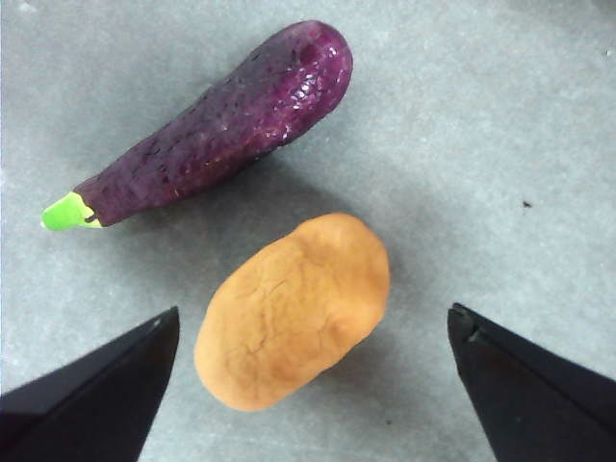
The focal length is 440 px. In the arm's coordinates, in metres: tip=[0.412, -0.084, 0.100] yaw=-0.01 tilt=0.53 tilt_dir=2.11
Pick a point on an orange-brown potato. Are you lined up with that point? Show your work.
Orange-brown potato: pixel (304, 300)
Going straight down, the gripper lands at: (341, 309)
Error right in the image: about -0.013 m
Error up in the image: about 0.004 m
Image right, in the arm's axes = (cos(yaw), sin(yaw)) = (cos(-0.01), sin(-0.01)) = (1.000, -0.010)
Image up, in the arm's axes = (-sin(yaw), cos(yaw)) = (0.010, 1.000)
Move = error right * image right + error up * image up = -0.013 * (1.000, -0.010) + 0.004 * (0.010, 1.000) = (-0.013, 0.004) m
Goal = tip + move = (0.412, -0.084) + (-0.013, 0.004) = (0.399, -0.080) m
Length of the move = sqrt((-0.013)^2 + 0.004^2) = 0.014 m
Lined up (within 0.02 m)? 0.014 < 0.02, so yes
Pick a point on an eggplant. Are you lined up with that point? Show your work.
Eggplant: pixel (292, 81)
Going straight down, the gripper lands at: (341, 309)
Error right in the image: about -0.023 m
Error up in the image: about 0.097 m
Image right, in the arm's axes = (cos(yaw), sin(yaw)) = (cos(-0.01), sin(-0.01)) = (1.000, -0.010)
Image up, in the arm's axes = (-sin(yaw), cos(yaw)) = (0.010, 1.000)
Move = error right * image right + error up * image up = -0.023 * (1.000, -0.010) + 0.097 * (0.010, 1.000) = (-0.022, 0.097) m
Goal = tip + move = (0.412, -0.084) + (-0.022, 0.097) = (0.390, 0.013) m
Length of the move = sqrt((-0.022)^2 + 0.097^2) = 0.099 m
Lined up (within 0.02 m)? 0.099 >= 0.02, so no
